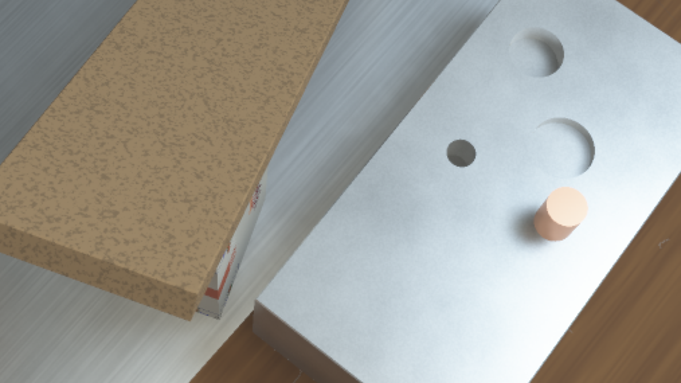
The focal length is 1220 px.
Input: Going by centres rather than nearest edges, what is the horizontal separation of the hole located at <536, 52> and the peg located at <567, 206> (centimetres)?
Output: roughly 6.3 cm
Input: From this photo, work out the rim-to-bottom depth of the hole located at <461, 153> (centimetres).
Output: roughly 1.6 cm
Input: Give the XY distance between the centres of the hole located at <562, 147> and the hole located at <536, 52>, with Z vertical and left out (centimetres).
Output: roughly 3.7 cm
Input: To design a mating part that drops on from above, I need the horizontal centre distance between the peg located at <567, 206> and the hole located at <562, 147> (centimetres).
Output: roughly 2.7 cm
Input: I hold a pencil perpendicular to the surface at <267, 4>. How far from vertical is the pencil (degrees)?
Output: roughly 35 deg
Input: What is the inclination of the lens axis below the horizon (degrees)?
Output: roughly 71 deg
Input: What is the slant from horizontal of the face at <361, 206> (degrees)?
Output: roughly 0 deg
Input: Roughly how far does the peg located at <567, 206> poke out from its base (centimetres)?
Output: roughly 1.8 cm
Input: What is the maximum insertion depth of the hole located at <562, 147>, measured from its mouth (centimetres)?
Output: roughly 0.5 cm
